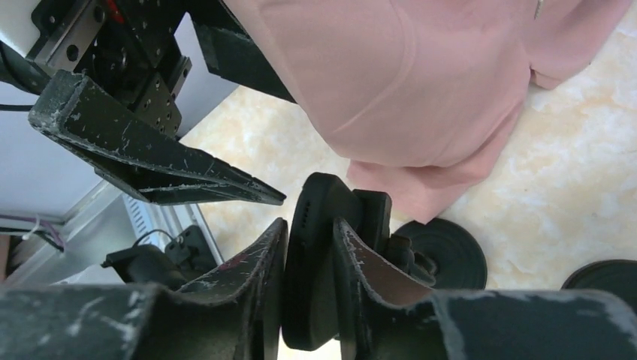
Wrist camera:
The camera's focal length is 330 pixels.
What lateral offset do the fingertips have to make up to be aligned with the phone stand @ x=443, y=251? Report lengths in meters. Should be 0.142 meters right.
Tell me the sideways distance I'd have to cover to line up with the cradle @ x=373, y=217. Report lengths in meters. Something like 0.035 meters right.
how far is the phone stand @ x=443, y=251 in front of gripper along the direction its pointing
Report lengths in meters. Approximately 0.091 meters.
